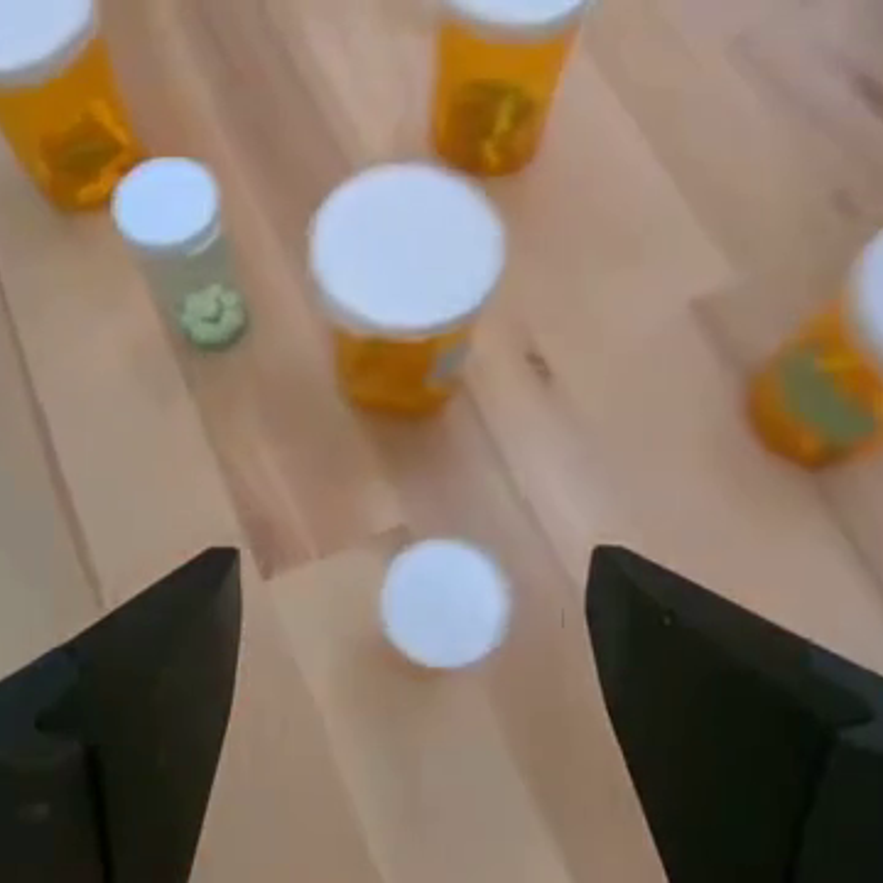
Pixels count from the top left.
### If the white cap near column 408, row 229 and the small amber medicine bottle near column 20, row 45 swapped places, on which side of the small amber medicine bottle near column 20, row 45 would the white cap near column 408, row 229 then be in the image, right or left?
left

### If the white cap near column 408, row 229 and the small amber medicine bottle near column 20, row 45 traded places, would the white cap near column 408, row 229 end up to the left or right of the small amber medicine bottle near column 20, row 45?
left

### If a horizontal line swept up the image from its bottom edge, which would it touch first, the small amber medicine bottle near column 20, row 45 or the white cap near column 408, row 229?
the white cap

